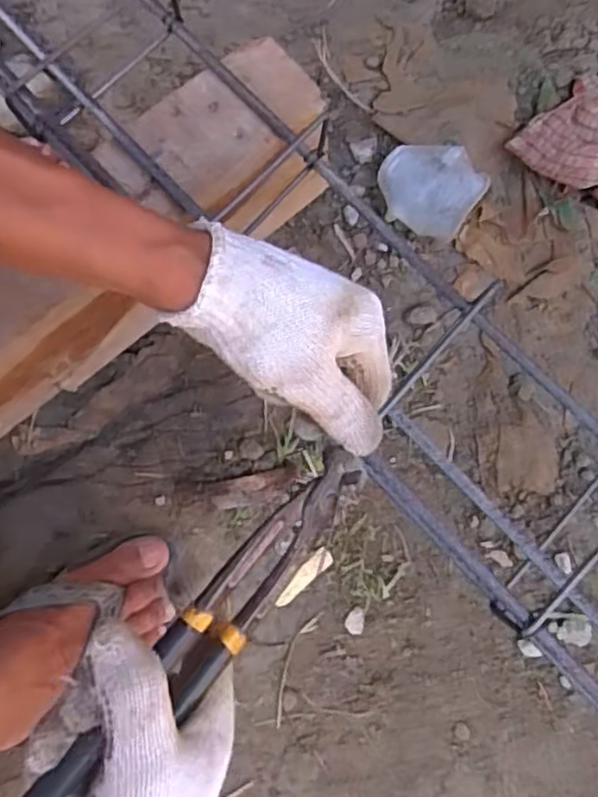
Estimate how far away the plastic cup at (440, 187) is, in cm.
62.8
